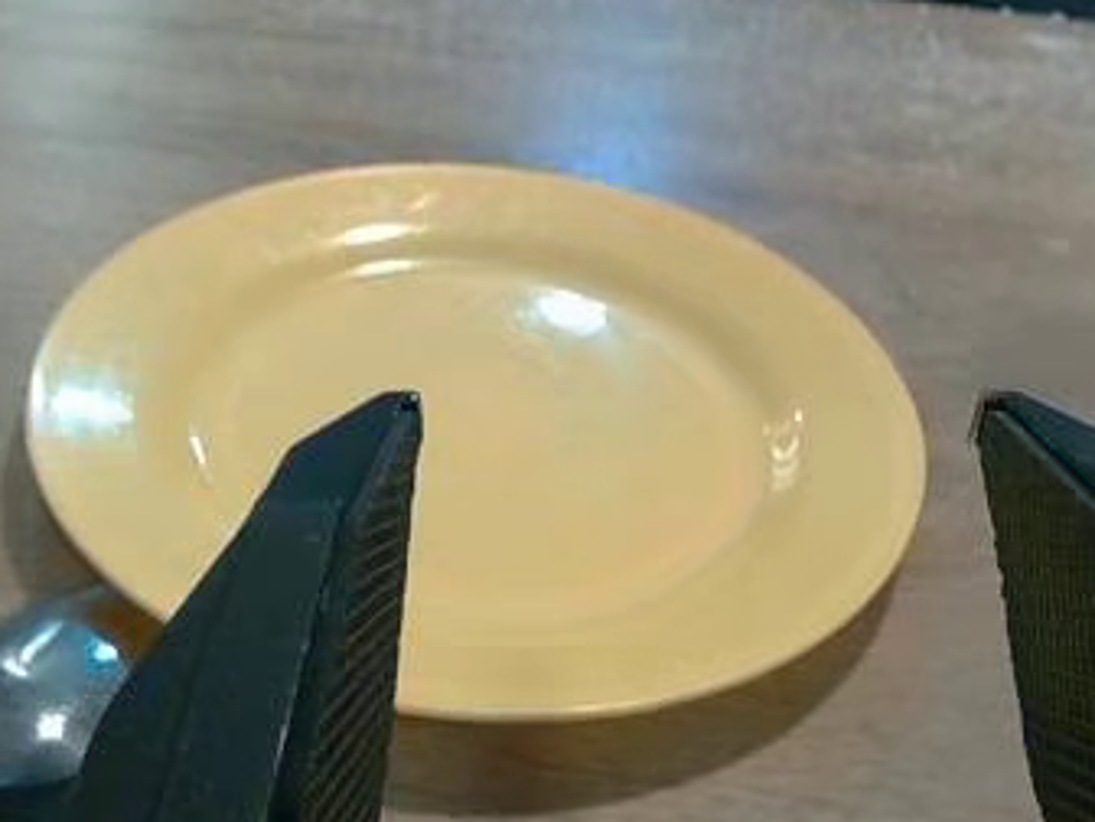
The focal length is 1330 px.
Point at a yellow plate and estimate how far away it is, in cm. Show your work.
Pixel: (477, 419)
Edges: (27, 443), (927, 443)
Size in the image = 927 - 27 = 900 px
Physical size ≈ 20.1 cm
Distance = focal length * physical size / size in the image = 1330 * 20.1 / 900 = 29.7 cm
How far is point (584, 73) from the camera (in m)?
0.533
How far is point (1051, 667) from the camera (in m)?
0.091
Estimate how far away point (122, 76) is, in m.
0.478
